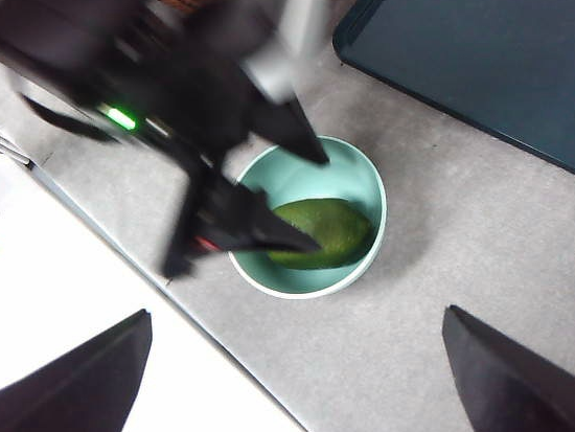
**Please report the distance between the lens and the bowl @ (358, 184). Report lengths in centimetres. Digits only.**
35.9

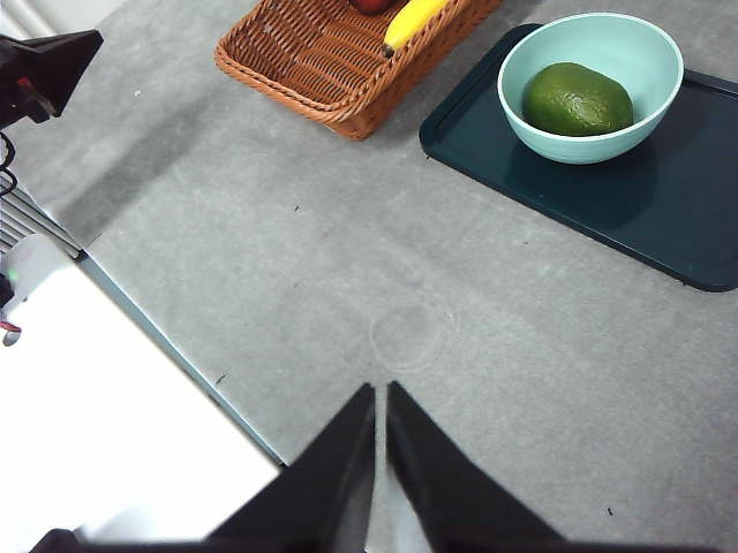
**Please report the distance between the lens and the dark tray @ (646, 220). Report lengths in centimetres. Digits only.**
36.1

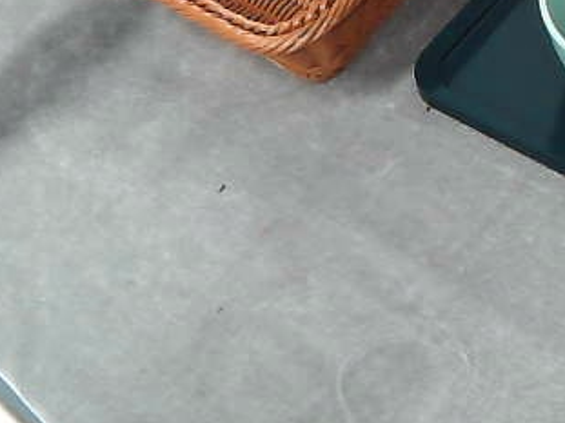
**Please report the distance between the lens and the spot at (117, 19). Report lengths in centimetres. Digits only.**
59.3

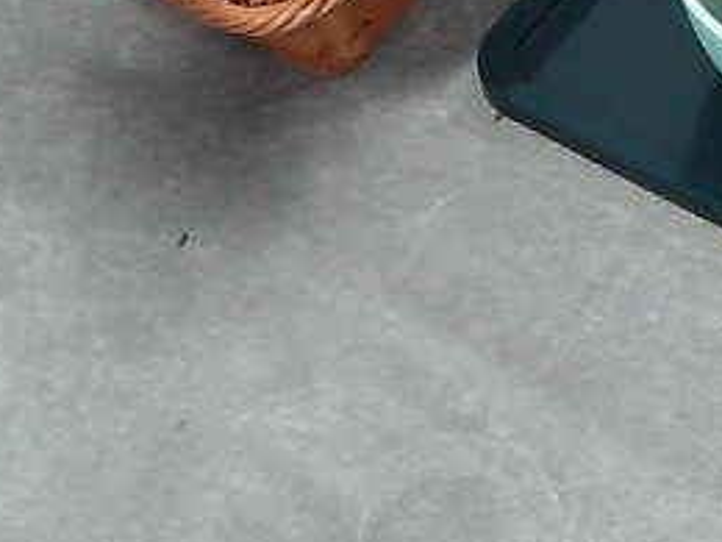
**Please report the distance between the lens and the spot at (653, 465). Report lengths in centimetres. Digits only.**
36.2

